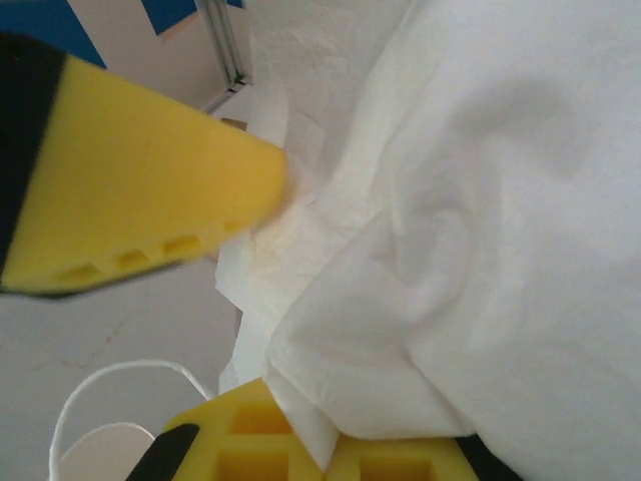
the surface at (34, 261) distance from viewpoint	3.3 in
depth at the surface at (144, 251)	3.7 in
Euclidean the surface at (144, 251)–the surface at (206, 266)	18.8 in
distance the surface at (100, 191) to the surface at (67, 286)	1.0 in
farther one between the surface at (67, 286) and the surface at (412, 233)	The surface at (67, 286)
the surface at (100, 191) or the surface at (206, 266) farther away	The surface at (206, 266)
